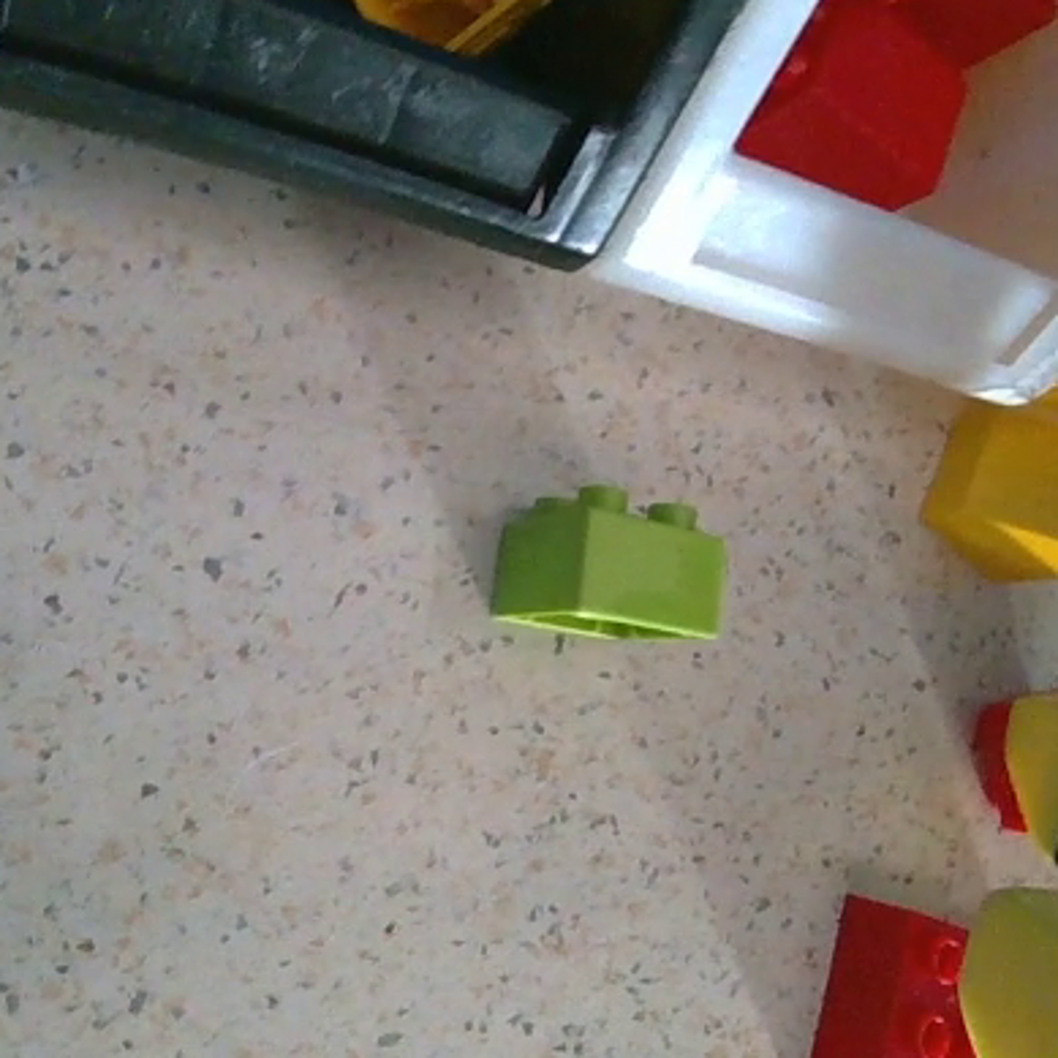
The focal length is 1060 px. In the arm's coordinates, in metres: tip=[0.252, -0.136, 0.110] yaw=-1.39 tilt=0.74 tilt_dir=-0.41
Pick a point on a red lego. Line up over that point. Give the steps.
Red lego: pixel (898, 1029)
Where the gripper would land: (176, 812)
Gap right in the image ~ 0.149 m
Gap up in the image ~ -0.051 m
Image right, in the arm's axes = (cos(yaw), sin(yaw)) = (cos(-1.39), sin(-1.39)) = (0.180, -0.984)
Image up, in the arm's axes = (-sin(yaw), cos(yaw)) = (0.984, 0.180)
Move = gap right * image right + gap up * image up = 0.149 * (0.180, -0.984) + (-0.051) * (0.984, 0.180) = (-0.023, -0.156) m
Goal = tip + move = (0.252, -0.136) + (-0.023, -0.156) = (0.229, -0.292) m
Length of the move = sqrt((-0.023)**2 + (-0.156)**2) = 0.158 m
Lined up before moving (within 0.02 m)? 0.158 >= 0.02, so no
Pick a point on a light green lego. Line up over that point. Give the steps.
Light green lego: pixel (613, 569)
Where the gripper would land: (176, 812)
Gap right in the image ~ 0.069 m
Gap up in the image ~ 0.042 m
Image right, in the arm's axes = (cos(yaw), sin(yaw)) = (cos(-1.39), sin(-1.39)) = (0.180, -0.984)
Image up, in the arm's axes = (-sin(yaw), cos(yaw)) = (0.984, 0.180)
Move = gap right * image right + gap up * image up = 0.069 * (0.180, -0.984) + 0.042 * (0.984, 0.180) = (0.054, -0.060) m
Goal = tip + move = (0.252, -0.136) + (0.054, -0.060) = (0.306, -0.196) m
Length of the move = sqrt(0.054**2 + (-0.060)**2) = 0.081 m
Lined up before moving (within 0.02 m)? 0.081 >= 0.02, so no
